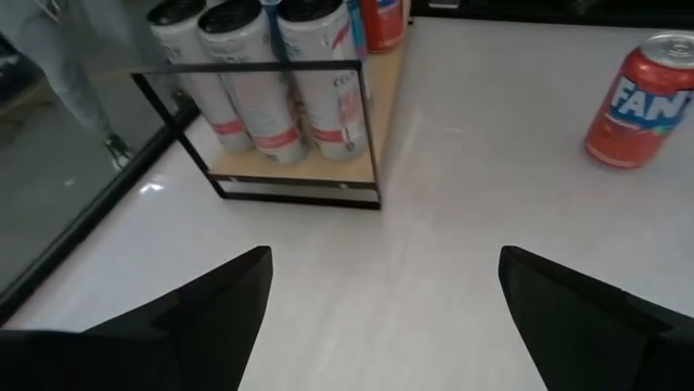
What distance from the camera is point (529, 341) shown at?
0.090 m

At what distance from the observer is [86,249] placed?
0.419m

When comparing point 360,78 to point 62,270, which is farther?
point 62,270

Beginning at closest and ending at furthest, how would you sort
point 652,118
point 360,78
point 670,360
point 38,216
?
point 670,360
point 360,78
point 652,118
point 38,216

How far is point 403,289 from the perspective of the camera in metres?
0.329

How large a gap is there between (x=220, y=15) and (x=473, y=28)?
1.440ft

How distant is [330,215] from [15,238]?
209.6cm

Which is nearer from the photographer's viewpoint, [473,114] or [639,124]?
[639,124]

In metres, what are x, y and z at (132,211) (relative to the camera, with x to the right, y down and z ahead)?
(-0.277, 0.015, 0.445)

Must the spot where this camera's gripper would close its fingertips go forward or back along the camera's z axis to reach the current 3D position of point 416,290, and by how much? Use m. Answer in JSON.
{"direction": "forward", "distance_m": 0.217}

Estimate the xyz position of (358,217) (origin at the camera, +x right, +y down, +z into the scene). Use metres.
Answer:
(0.009, 0.020, 0.385)

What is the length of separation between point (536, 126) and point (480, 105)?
2.89 inches

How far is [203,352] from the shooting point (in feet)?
0.222

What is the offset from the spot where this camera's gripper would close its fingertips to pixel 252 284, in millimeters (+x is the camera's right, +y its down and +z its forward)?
(-35, 3, -20)

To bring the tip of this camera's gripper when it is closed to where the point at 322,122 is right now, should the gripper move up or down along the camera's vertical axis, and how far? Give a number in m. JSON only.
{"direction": "up", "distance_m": 0.092}

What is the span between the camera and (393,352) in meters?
0.298

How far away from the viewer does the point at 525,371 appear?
0.898 feet

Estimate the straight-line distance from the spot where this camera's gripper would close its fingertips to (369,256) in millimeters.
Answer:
248

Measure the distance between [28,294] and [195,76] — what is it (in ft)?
1.036

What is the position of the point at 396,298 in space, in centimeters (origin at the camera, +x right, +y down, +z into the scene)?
(4.3, 9.2, 32.5)

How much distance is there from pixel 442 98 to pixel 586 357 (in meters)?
0.447

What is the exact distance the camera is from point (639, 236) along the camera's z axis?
323mm

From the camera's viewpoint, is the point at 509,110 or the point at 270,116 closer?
the point at 270,116

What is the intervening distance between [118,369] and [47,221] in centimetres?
226.3

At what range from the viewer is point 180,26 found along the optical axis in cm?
29.0

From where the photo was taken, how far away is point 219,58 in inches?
11.04

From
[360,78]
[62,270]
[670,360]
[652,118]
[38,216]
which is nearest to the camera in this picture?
[670,360]
